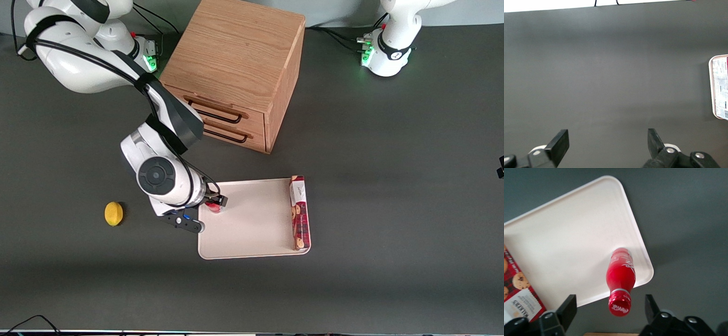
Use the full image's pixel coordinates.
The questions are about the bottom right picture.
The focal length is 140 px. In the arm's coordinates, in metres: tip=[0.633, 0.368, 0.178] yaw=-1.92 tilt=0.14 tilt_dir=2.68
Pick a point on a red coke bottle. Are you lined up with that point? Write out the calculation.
Red coke bottle: at (620, 276)
Where the gripper would land: (611, 280)
Error right in the image ≈ 0.013 m
Error up in the image ≈ 0.004 m
Image right, in the arm's axes = (cos(yaw), sin(yaw)) = (cos(-1.92), sin(-1.92)) = (-0.342, -0.940)
Image up, in the arm's axes = (-sin(yaw), cos(yaw)) = (0.940, -0.342)
Move = error right × image right + error up × image up = 0.013 × (-0.342, -0.940) + 0.004 × (0.940, -0.342) = (-0.001, -0.014) m
Target = tip + move = (0.633, 0.368) + (-0.001, -0.014) = (0.632, 0.354) m
Distance to move = √((-0.001)² + (-0.014)²) = 0.014 m
Lined up (within 0.02 m)? 0.014 < 0.02, so yes
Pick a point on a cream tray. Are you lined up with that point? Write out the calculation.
Cream tray: at (567, 241)
Where the gripper would land: (611, 280)
Error right in the image ≈ -0.115 m
Error up in the image ≈ 0.033 m
Image right, in the arm's axes = (cos(yaw), sin(yaw)) = (cos(-1.92), sin(-1.92)) = (-0.342, -0.940)
Image up, in the arm's axes = (-sin(yaw), cos(yaw)) = (0.940, -0.342)
Move = error right × image right + error up × image up = -0.115 × (-0.342, -0.940) + 0.033 × (0.940, -0.342) = (0.070, 0.097) m
Target = tip + move = (0.633, 0.368) + (0.070, 0.097) = (0.703, 0.465) m
Distance to move = √(0.070² + 0.097²) = 0.120 m
Lined up (within 0.02 m)? 0.120 ≥ 0.02, so no
